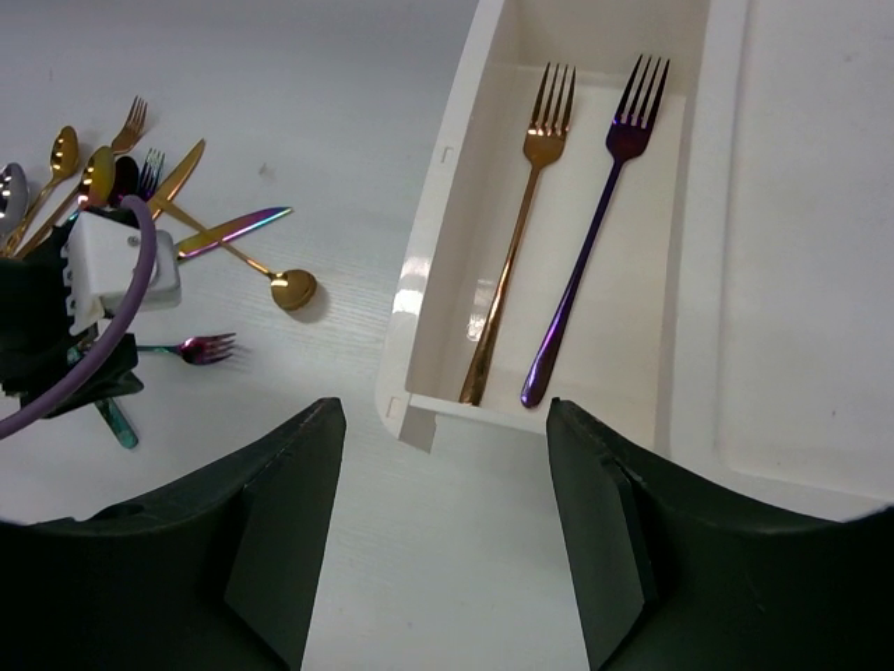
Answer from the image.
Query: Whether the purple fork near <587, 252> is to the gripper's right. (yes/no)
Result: Yes.
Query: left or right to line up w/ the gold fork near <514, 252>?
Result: right
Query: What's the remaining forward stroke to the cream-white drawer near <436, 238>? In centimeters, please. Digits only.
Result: 11.6
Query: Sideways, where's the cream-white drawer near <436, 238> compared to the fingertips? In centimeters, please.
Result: left: 0.3
